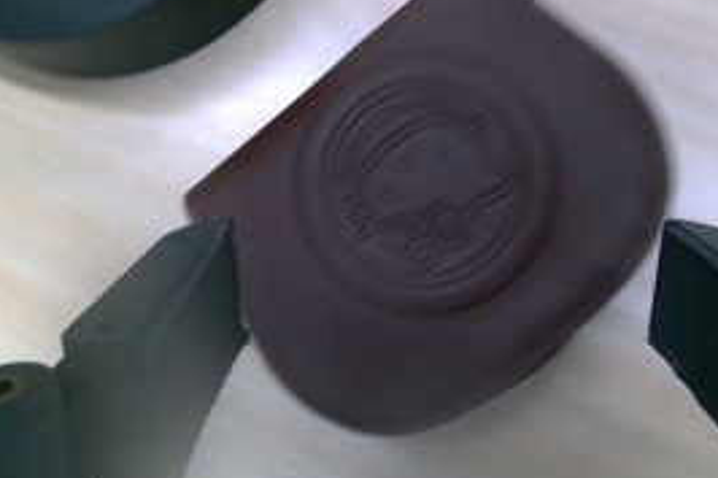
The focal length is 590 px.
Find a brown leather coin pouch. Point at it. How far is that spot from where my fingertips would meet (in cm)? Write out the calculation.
Where the fingertips would meet: at (439, 249), depth ~ 11.2 cm
Brown leather coin pouch: at (444, 195), depth ~ 13.6 cm
Ahead = object depth - fingertip depth = 13.6 - 11.2 = 2.4 cm
Right of the fingertips ~ 0.3 cm
Down from the fingertips ~ -1.1 cm
Straight-line distance = sqrt(ahead**2 + right**2 + down**2) = sqrt(2.4**2 + 0.3**2 + (-1.1)**2) = 2.7 cm
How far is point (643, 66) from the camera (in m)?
0.16
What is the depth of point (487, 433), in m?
0.15
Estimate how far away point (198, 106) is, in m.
0.18
